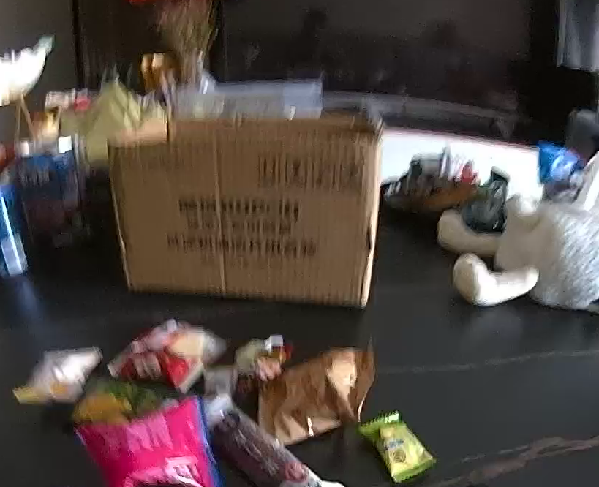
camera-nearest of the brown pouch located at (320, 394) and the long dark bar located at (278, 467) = The long dark bar.
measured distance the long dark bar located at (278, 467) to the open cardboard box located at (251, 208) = 215 millimetres.
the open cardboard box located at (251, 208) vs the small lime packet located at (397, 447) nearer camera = The small lime packet.
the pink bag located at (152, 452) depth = 213 millimetres.
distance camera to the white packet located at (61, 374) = 275 millimetres.
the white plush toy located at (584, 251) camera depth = 393 millimetres.
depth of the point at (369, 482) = 232 millimetres.
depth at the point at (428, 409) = 288 millimetres.
